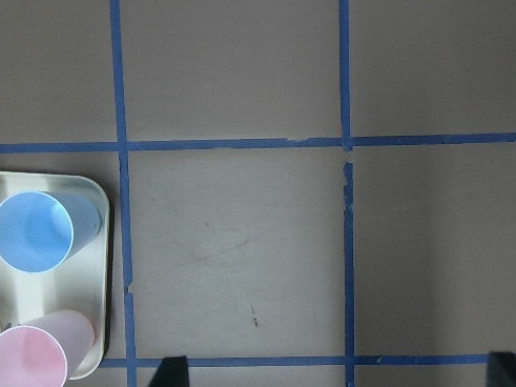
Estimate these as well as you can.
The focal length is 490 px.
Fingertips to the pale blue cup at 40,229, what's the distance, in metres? 0.439 metres
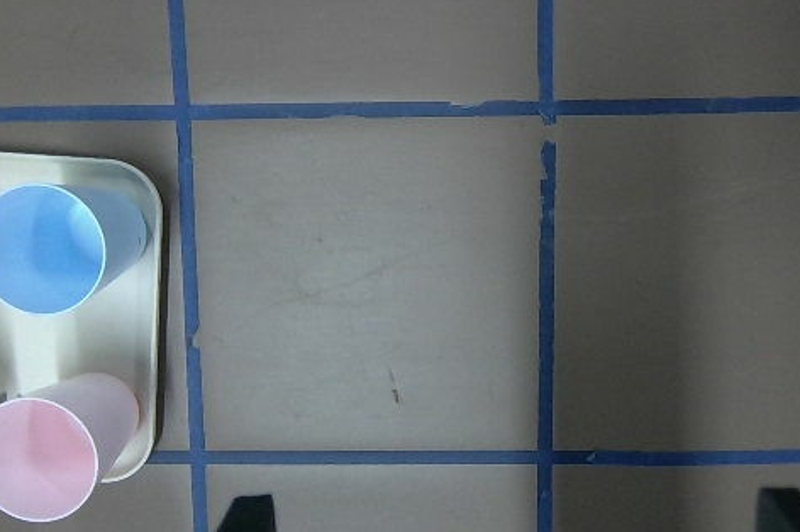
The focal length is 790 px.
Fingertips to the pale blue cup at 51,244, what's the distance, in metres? 0.437 metres
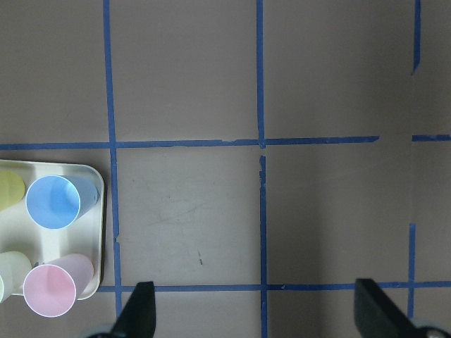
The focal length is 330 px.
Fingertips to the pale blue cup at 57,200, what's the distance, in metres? 0.439 metres
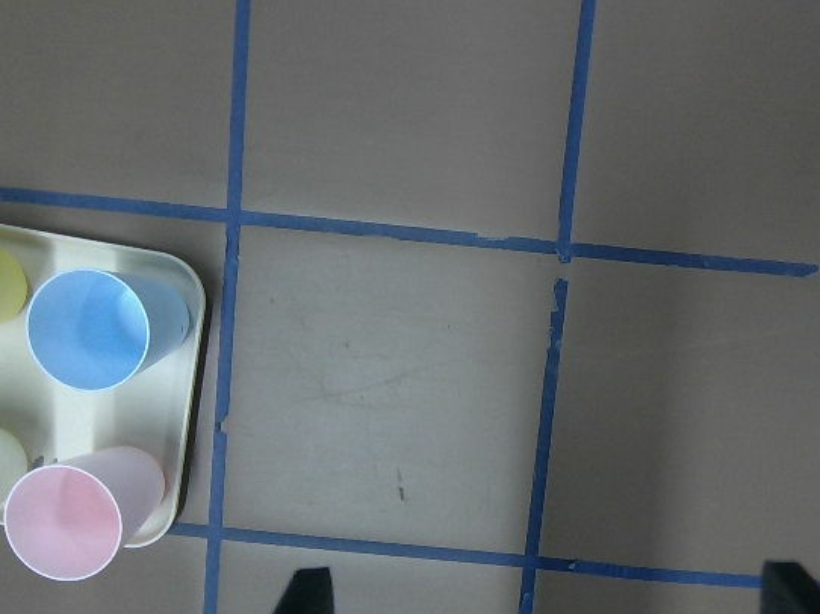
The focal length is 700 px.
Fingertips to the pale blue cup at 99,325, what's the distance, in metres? 0.437 metres
